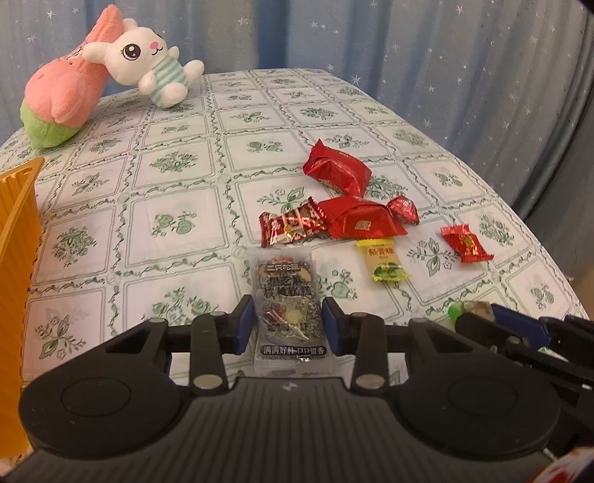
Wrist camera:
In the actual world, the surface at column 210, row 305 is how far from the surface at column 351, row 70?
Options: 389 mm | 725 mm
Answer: 725 mm
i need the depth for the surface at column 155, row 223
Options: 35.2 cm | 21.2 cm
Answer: 21.2 cm
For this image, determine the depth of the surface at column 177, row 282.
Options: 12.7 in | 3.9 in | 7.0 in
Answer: 7.0 in
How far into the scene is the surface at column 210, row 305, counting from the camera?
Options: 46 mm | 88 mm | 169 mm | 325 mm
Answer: 169 mm
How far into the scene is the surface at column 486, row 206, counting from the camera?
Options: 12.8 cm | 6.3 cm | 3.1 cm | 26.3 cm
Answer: 26.3 cm
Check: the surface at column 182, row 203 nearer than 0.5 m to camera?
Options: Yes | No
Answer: Yes
